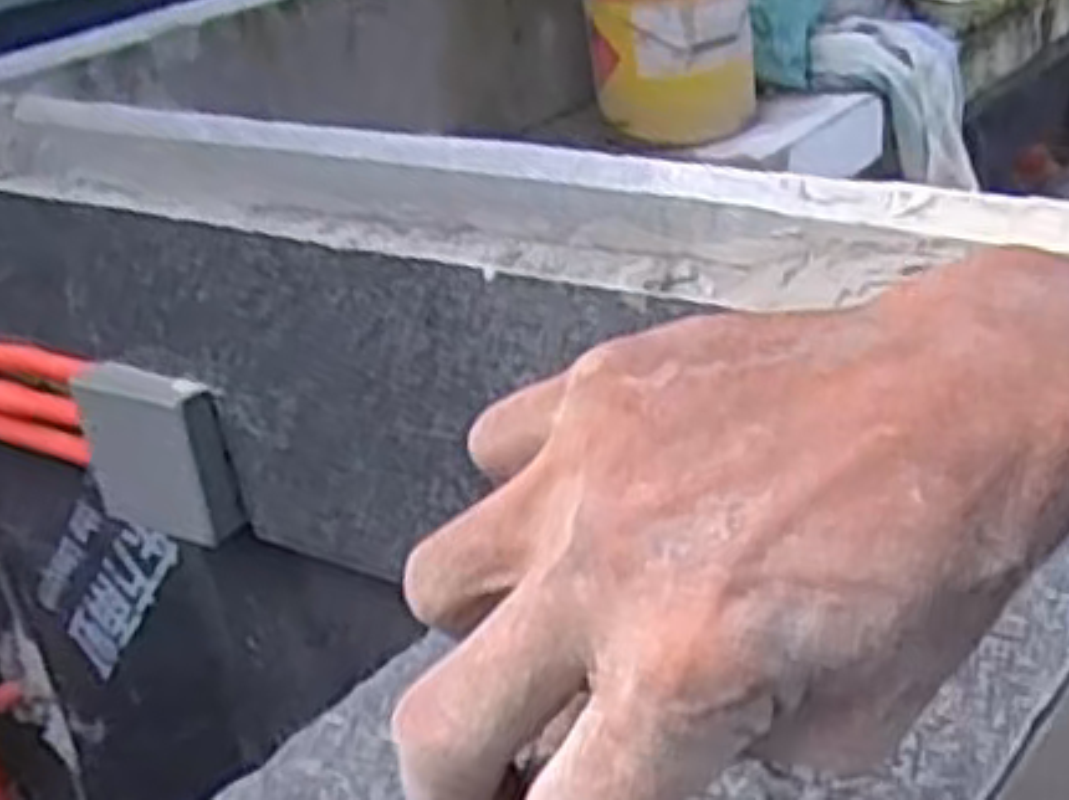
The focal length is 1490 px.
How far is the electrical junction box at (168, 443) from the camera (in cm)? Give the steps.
Edge pixels: (134, 367), (180, 539)
Real size ~ 13.0 cm
Size in the image = sqrt((180 - 134)**2 + (539 - 367)**2) = 178 px
Depth = focal length * real size / size in the image = 1490 * 13.0 / 178 = 108.8 cm
